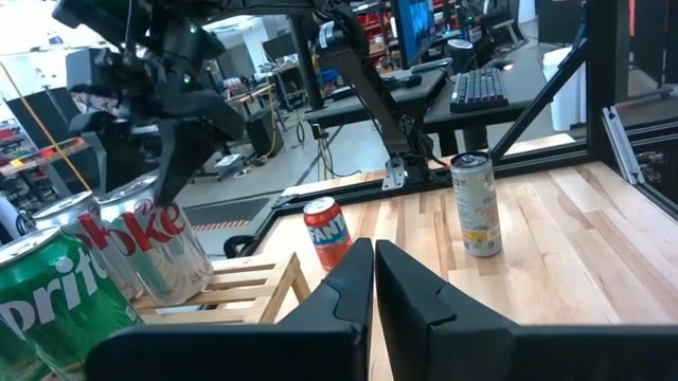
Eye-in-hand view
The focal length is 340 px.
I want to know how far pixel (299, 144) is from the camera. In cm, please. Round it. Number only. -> 476
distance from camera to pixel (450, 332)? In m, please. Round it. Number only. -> 0.05
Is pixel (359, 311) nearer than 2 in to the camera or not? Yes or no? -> No
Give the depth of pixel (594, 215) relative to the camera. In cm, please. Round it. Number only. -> 54
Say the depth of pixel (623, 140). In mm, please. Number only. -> 602
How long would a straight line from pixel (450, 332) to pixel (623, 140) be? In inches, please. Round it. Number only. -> 29
